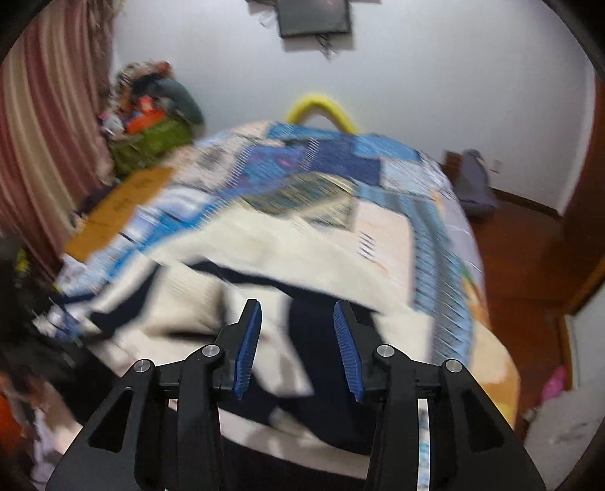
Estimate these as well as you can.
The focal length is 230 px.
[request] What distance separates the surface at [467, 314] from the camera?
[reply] 21.7 centimeters
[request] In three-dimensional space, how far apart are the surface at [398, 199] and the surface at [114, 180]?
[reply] 198.1 centimeters
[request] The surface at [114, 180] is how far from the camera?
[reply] 141.0 centimeters
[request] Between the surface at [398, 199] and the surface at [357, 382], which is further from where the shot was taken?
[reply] the surface at [398, 199]
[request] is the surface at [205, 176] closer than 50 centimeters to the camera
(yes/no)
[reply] no
